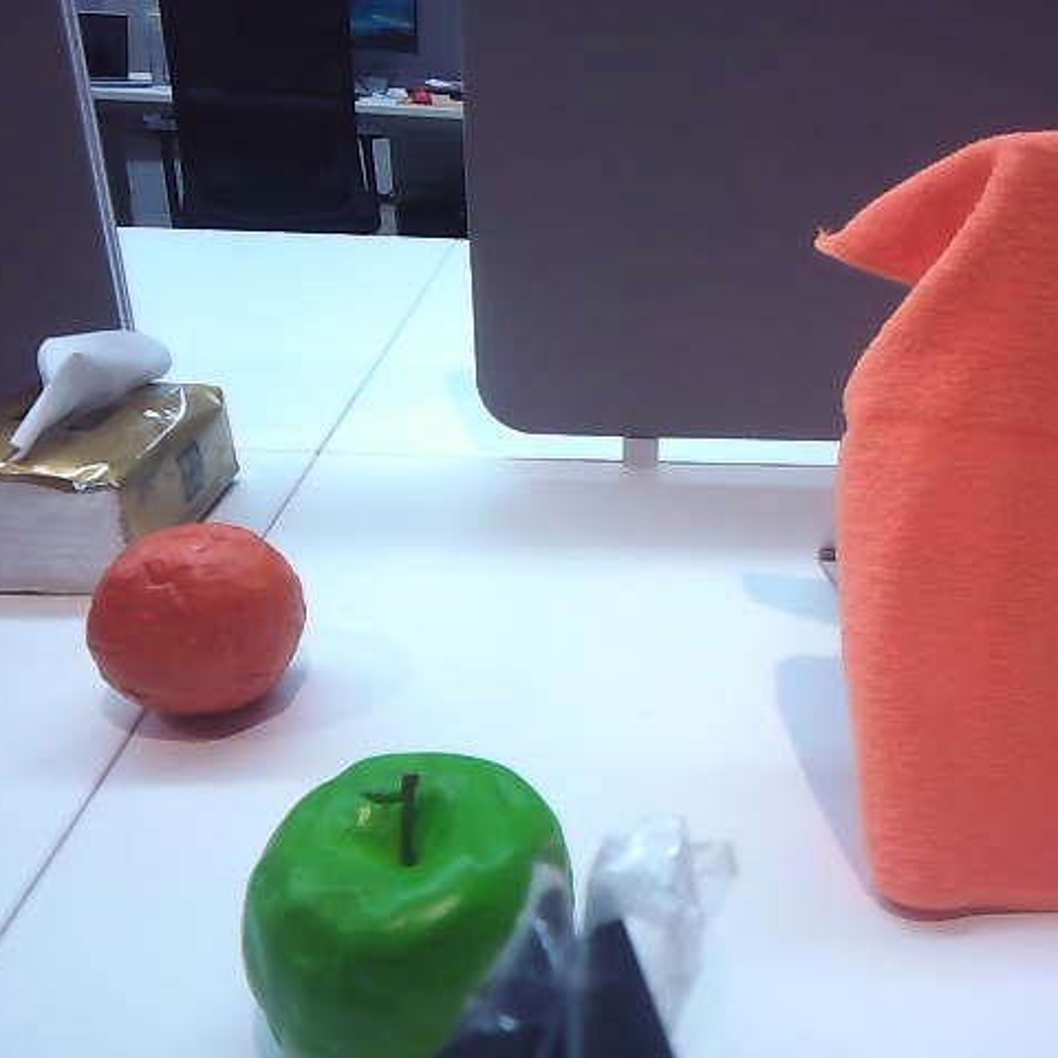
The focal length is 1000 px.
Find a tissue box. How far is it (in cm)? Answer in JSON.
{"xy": [93, 450], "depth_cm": 46.3}
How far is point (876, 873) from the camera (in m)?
0.317
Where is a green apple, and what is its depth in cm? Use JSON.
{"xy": [404, 900], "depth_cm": 22.4}
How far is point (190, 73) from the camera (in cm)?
298.9
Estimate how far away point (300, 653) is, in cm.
43.1
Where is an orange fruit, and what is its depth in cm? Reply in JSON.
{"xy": [197, 620], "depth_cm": 35.3}
